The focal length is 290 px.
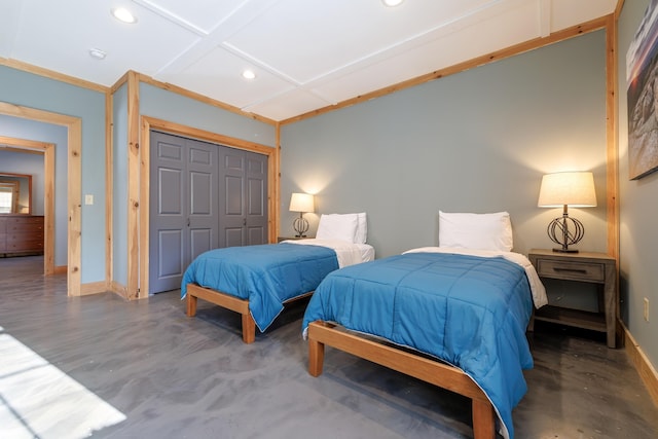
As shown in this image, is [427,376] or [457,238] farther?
[457,238]

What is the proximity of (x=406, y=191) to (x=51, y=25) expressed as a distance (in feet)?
12.4

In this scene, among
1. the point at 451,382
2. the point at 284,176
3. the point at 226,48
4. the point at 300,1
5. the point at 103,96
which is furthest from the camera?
the point at 284,176

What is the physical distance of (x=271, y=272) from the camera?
231 centimetres

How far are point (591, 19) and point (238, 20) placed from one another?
2.99 m

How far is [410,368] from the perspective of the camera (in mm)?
1396

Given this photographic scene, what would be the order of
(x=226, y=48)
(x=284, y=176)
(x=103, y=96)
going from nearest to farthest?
(x=226, y=48) → (x=103, y=96) → (x=284, y=176)

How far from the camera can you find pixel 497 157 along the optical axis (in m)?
2.92

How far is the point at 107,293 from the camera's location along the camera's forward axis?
140 inches

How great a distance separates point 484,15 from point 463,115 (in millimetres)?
953

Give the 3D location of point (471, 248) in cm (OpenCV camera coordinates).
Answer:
(135, 27, 273)

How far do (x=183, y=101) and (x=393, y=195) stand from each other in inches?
118

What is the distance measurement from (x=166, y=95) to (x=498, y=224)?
4059 millimetres

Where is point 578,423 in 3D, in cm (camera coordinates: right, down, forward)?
(116, 95, 134)

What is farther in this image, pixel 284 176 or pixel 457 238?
pixel 284 176

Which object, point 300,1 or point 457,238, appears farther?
point 457,238

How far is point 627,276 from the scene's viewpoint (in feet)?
6.83

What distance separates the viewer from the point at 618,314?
87.0 inches

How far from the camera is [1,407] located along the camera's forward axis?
1.43 m

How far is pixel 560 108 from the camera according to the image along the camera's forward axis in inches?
103

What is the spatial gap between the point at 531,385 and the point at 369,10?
2.85m

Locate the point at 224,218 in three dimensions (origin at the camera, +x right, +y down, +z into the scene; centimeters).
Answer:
(-157, -2, 433)

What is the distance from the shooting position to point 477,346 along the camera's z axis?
1.21m
